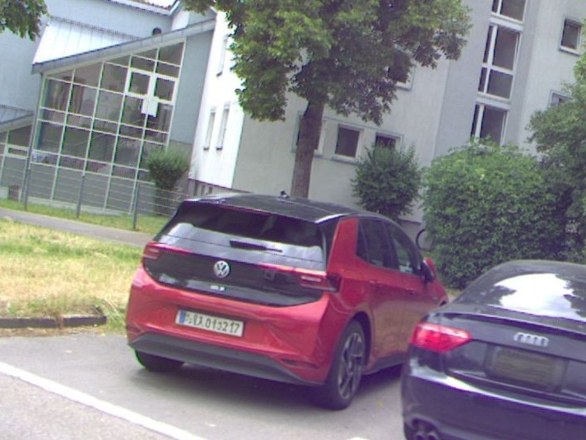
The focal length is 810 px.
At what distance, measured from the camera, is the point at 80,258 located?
13.3 metres

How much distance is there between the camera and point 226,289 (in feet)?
19.8

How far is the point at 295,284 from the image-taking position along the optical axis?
19.2 feet

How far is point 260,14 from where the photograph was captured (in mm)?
18021

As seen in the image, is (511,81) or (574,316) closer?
(574,316)

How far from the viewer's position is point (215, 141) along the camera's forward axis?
29.5 metres

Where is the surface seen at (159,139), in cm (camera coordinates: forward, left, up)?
(3612, 542, 327)

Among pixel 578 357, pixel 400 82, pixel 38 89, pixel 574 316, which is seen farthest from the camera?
pixel 38 89

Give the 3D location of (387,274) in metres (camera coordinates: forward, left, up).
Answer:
(6.94, -0.81, -0.45)

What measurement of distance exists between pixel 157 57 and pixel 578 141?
21.4m

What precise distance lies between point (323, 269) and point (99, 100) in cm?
2865

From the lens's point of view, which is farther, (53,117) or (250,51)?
(53,117)

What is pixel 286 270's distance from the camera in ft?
19.2

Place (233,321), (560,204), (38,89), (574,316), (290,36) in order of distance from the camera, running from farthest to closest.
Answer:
(38,89) → (290,36) → (560,204) → (233,321) → (574,316)

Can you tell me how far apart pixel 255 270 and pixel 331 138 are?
1990cm

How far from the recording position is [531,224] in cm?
1563

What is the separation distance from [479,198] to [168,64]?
66.4 feet

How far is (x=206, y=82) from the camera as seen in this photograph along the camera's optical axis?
33.8 m

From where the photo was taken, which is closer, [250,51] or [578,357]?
[578,357]

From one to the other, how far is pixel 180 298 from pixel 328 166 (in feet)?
64.9

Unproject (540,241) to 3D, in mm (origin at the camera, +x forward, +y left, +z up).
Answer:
(15856, -4973, -427)

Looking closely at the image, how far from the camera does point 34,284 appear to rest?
29.6ft

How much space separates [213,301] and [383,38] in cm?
1625
